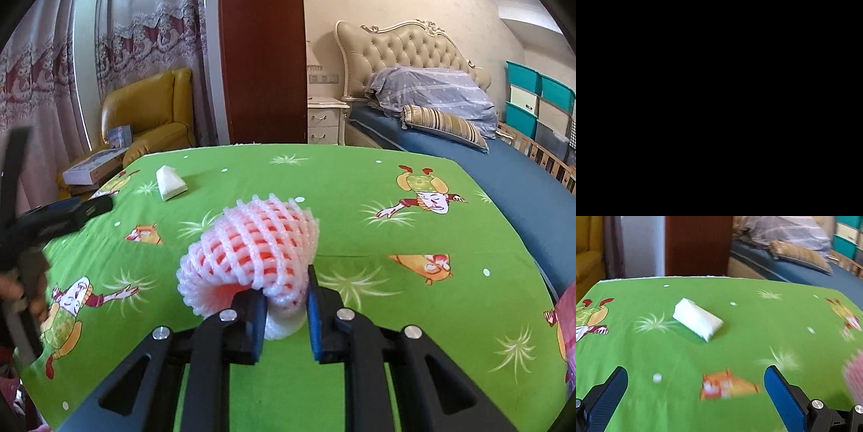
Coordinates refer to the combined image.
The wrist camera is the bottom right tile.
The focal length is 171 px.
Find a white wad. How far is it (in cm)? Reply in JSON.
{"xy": [697, 319], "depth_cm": 24.5}
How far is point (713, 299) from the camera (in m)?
0.334
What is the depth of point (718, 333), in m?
0.255
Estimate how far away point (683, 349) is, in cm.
22.6
